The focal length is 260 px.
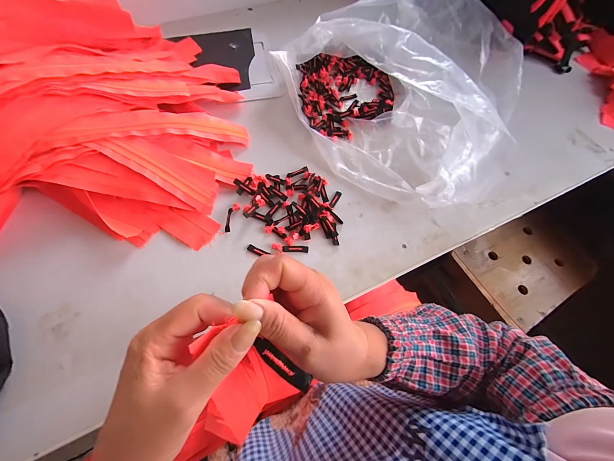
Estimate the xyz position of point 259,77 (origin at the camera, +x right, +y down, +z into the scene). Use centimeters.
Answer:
(-12.1, -38.9, 67.0)

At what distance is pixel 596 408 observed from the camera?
0.641 feet

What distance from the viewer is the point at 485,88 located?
668 millimetres

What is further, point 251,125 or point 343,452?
point 251,125

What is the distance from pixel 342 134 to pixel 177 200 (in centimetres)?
37.7

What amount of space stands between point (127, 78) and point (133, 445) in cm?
62.5

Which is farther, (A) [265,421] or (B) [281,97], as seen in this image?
(B) [281,97]

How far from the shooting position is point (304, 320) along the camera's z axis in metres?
0.190

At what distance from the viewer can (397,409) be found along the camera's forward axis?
259mm

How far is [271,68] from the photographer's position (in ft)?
2.256

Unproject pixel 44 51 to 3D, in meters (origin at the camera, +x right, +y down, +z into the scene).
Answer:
(-0.484, -0.330, 0.486)

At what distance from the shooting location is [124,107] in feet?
1.678

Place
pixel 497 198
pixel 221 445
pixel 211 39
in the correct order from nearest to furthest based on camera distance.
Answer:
pixel 221 445 → pixel 497 198 → pixel 211 39

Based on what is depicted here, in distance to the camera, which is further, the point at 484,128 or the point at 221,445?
the point at 484,128

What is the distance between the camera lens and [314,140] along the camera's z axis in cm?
58.5

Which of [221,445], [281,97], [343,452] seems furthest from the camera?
[281,97]

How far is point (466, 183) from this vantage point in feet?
1.748

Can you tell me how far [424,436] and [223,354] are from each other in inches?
7.55

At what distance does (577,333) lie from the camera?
881 mm

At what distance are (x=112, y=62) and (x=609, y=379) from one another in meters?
1.690

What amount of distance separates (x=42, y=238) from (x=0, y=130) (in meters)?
0.183

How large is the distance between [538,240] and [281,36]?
934mm

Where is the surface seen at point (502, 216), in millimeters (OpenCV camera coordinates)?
(395, -28, 531)
